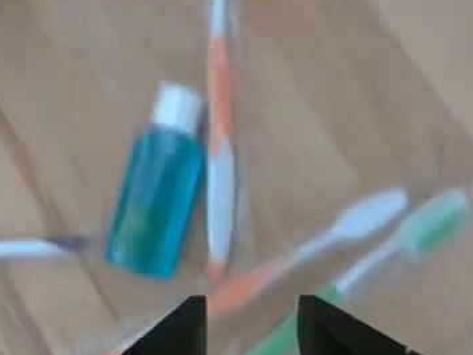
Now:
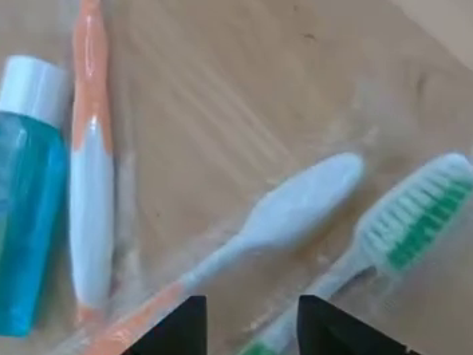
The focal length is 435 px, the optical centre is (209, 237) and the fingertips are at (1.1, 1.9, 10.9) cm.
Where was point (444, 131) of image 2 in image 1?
[454, 177]
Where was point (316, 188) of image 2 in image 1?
[376, 208]
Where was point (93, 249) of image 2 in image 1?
[222, 225]
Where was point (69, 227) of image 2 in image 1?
[206, 208]
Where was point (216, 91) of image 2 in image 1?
[311, 127]
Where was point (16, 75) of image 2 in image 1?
[172, 101]
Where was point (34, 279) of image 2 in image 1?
[179, 240]
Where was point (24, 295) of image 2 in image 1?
[169, 249]
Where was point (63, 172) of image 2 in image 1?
[200, 166]
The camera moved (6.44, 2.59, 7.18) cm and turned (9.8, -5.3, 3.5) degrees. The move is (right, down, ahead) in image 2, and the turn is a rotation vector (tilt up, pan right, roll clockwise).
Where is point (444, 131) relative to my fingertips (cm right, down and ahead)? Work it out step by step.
In image 1: (454, 177)
Lens distortion: small
Corrected for the turn = (454, 177) rotated by (-9.8, 5.3, -3.5) degrees = (505, 234)
Parallax in y = 234 − 131 = 103 px
Pixels from centre = 234 − 237 = -3 px
Depth = (focal length × move down − pixels from centre × move ahead) / parallax = (435 × 2.59 − (-3) × 7.18) / 103 = (1126.65 − (-21.54)) / 103 = 1148.19 / 103 = 11.1 cm
Right of the camera = (x − centre x) × depth / focal length = (444 − 209) × 11.1 / 435 = 6.0 cm
Down from the camera = (y − centre y) × depth / focal length = (131 − 237) × 11.1 / 435 = -2.7 cm
From the fingertips = (right, down, depth) − fingertips = (6.0, -2.7, 11.1) − (1.1, 1.9, 10.9) = (4.9, -4.6, 0.2) cm
Is that point where the fingertips would close? no
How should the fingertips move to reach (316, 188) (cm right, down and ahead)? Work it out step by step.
In image 1: (376, 208)
Lens distortion: small
Corrected for the turn = (376, 208) rotated by (-9.8, 5.3, -3.5) degrees = (424, 271)
Parallax in x = 424 − 316 = 108 px
Pixels from centre = 424 − 209 = 215 px
Depth = (focal length × move right − pixels from centre × move ahead) / parallax = (435 × 6.44 − 215 × 7.18) / 108 = (2801.4 − 1543.7) / 108 = 1257.7 / 108 = 11.6 cm
Right of the camera = (x − centre x) × depth / focal length = (316 − 209) × 11.6 / 435 = 2.9 cm
Down from the camera = (y − centre y) × depth / focal length = (188 − 237) × 11.6 / 435 = -1.3 cm
From the fingertips = (right, down, depth) − fingertips = (2.9, -1.3, 11.6) − (1.1, 1.9, 10.9) = (1.8, -3.2, 0.7) cm
Is that point where the fingertips would close? no
